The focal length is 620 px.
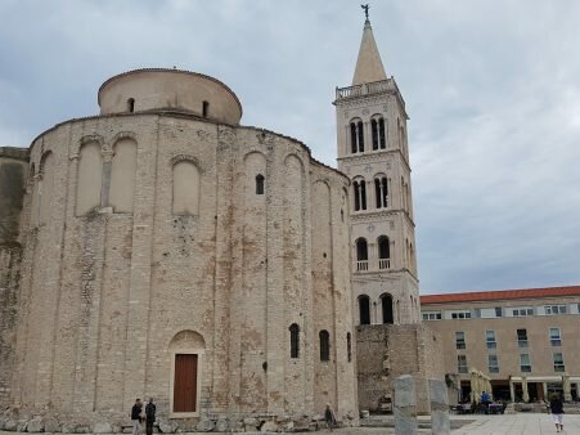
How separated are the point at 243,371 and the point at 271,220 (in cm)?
566

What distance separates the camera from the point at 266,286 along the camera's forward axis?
2258 centimetres

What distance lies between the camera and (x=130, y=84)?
25762 millimetres

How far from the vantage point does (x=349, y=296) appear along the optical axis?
27.9 meters

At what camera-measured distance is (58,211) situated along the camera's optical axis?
22.7 meters

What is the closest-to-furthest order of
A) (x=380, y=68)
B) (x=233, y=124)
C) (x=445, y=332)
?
(x=233, y=124), (x=380, y=68), (x=445, y=332)

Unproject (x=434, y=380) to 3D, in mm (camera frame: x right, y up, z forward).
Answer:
(3495, -3951, 15144)

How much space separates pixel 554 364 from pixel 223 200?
152 feet

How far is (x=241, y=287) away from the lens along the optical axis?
22503mm

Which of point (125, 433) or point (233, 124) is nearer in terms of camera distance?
point (125, 433)

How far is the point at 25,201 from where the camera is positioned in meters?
25.3

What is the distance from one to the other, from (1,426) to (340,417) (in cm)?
1264

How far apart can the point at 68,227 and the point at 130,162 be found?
3250 mm

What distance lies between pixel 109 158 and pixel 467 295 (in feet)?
163

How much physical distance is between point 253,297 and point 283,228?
9.79ft

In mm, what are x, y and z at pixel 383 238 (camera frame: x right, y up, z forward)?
(6954, -1572, 46138)

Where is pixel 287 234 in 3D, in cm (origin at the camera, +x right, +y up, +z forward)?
(-10, -66, 2371)

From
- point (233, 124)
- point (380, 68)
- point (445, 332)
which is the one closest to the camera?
point (233, 124)

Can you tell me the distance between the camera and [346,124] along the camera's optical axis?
161 feet

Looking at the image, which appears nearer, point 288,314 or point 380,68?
point 288,314

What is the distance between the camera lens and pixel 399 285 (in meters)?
44.5

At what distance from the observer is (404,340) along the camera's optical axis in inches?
1362
